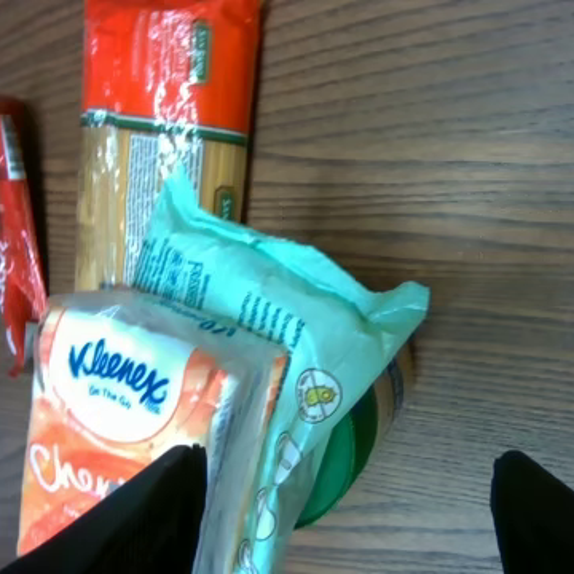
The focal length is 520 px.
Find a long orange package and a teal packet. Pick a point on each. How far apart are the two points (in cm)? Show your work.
Long orange package: pixel (169, 66), depth ≈ 21.0 cm
Teal packet: pixel (239, 273), depth ≈ 12.8 cm
Offset in the image plane ≈ 9.8 cm
Depth offset = 21.0 − 12.8 = 8.2 cm
Straight-line distance = √(offset in the image plane² + depth offset²) = √(9.8² + 8.2²) = 12.8 cm
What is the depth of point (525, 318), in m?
0.210
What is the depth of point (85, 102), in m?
0.225
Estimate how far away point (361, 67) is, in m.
0.219
